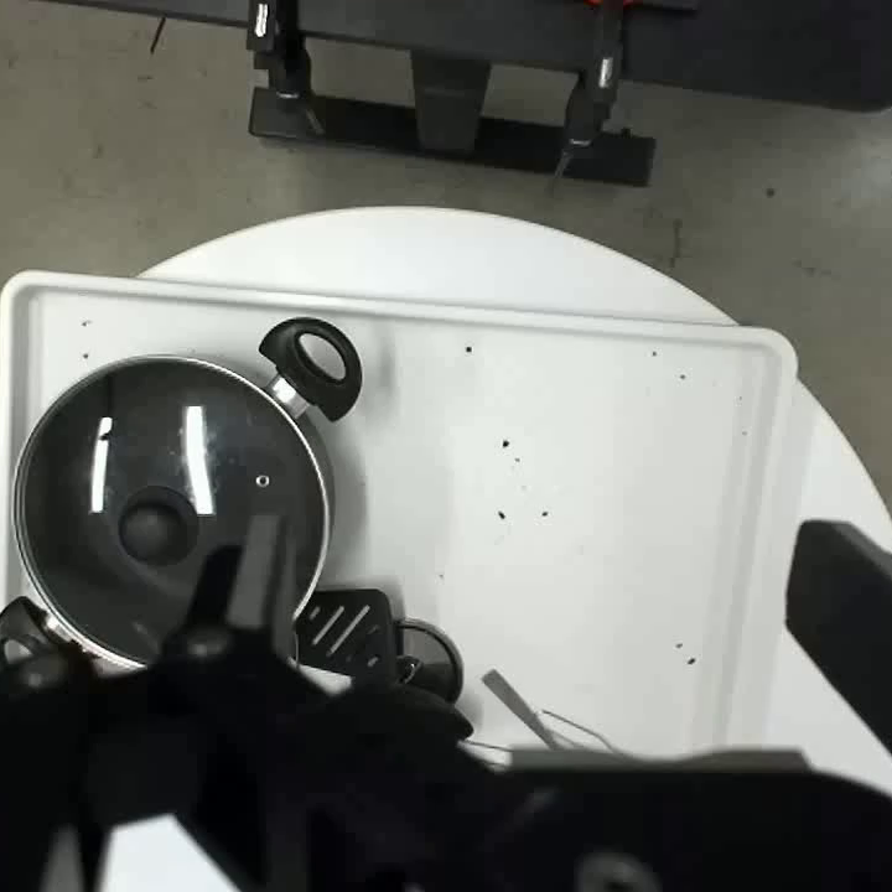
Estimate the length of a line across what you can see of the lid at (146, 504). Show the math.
Real span: about 23.7 cm
Endpoints: (25, 560), (301, 435)
Span in the image = sqrt((301 - 25)^2 + (560 - 435)^2) = 303 px
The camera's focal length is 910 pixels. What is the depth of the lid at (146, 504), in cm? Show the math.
Depth = focal length * real span / span in the image = 910 * 23.7 / 303 = 71.2 cm
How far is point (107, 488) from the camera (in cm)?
75.9
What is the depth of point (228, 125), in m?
1.518
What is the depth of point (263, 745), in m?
0.097
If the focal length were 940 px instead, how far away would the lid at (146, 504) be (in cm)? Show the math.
Depth = focal length * real span / span in the image = 940 * 23.7 / 303 = 73.5 cm
